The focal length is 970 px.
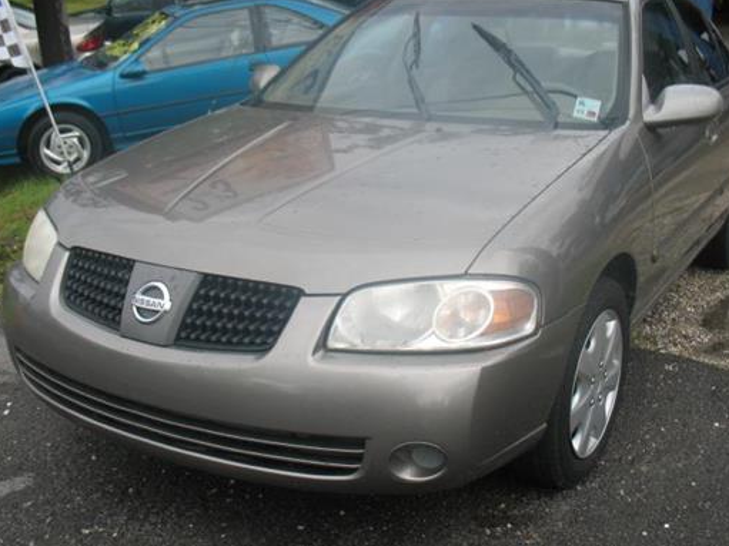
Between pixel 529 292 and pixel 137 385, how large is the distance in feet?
3.63

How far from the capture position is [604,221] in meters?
3.00

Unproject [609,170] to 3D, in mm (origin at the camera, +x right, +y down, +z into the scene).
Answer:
(800, -335, 3153)

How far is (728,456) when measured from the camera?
130 inches

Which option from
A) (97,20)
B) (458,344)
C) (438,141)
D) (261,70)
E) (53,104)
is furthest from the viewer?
(97,20)

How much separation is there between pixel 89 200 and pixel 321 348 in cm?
117

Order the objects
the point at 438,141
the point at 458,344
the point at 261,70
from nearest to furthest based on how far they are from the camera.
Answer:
the point at 458,344 < the point at 438,141 < the point at 261,70

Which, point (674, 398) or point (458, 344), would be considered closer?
point (458, 344)

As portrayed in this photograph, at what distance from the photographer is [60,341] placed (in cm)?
287

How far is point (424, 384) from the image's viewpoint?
2449 millimetres

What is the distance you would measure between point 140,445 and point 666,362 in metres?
2.29

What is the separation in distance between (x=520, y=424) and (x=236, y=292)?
853mm

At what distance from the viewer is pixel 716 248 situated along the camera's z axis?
4998 millimetres

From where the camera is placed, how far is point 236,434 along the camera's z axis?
262 centimetres

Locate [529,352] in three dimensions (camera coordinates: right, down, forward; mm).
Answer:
(443, 214, 2593)

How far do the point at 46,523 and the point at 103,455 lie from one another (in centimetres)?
43

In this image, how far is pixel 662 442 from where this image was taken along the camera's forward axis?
3418 mm

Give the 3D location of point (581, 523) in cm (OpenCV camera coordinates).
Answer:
(66, 76, 295)

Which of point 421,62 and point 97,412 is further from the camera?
point 421,62

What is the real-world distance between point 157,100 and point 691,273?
4929mm

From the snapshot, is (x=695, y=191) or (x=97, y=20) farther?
(x=97, y=20)

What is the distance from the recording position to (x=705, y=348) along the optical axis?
13.8 feet

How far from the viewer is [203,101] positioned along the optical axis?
833 centimetres
